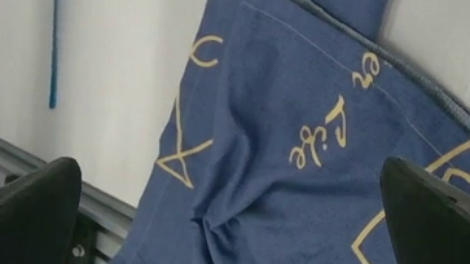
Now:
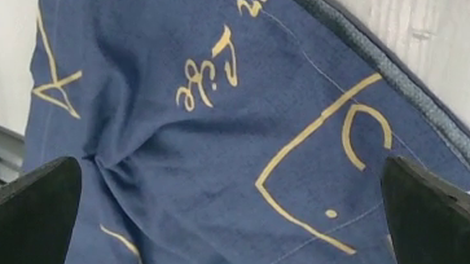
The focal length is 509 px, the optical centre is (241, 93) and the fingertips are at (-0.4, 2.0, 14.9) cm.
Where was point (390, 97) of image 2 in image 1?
out of view
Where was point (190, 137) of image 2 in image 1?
[295, 198]
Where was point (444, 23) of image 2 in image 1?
out of view
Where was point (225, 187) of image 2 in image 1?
[322, 248]
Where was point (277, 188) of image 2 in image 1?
[373, 251]
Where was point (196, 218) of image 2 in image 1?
out of view
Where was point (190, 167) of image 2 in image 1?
[292, 227]
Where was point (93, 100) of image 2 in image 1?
[218, 161]
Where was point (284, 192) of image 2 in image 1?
[379, 255]
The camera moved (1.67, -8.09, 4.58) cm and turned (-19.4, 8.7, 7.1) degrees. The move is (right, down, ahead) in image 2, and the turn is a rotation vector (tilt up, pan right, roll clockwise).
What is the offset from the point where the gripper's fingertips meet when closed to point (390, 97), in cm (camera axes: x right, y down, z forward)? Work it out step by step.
Same point in image 1: out of view, so can't triangulate
Estimated depth ~ 26.7 cm
Right of the camera = (x - centre x) * depth / focal length = (390 - 241) * 26.7 / 509 = 7.8 cm
Down from the camera = (y - centre y) * depth / focal length = (97 - 93) * 26.7 / 509 = 0.2 cm
Offset = (right, down, depth) - fingertips = (7.8, 0.2, 26.7) - (-0.4, 2.0, 14.9) = (8.2, -1.8, 11.8) cm
Would the fingertips close on that exact spot? no
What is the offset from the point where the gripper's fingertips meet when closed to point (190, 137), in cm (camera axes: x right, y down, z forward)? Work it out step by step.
Same point in image 1: (295, 198)
Lens distortion: small
With the camera's turn undone = (295, 198) rotated by (19.4, -8.7, -7.1) degrees = (218, 21)
Parallax in y = 21 - 137 = -116 px
Pixels from centre = 21 - 93 = -72 px
Depth = (focal length * move down - pixels from centre * move ahead) / parallax = (509 * (-8.09) - (-72) * 4.58) / (-116) = (-4117.81 - (-329.76)) / (-116) = -3788.05 / (-116) = 32.7 cm
Right of the camera = (x - centre x) * depth / focal length = (190 - 241) * 32.7 / 509 = -3.3 cm
Down from the camera = (y - centre y) * depth / focal length = (137 - 93) * 32.7 / 509 = 2.8 cm
Offset = (right, down, depth) - fingertips = (-3.3, 2.8, 32.7) - (-0.4, 2.0, 14.9) = (-2.9, 0.8, 17.8) cm
Would the fingertips close on that exact spot? no
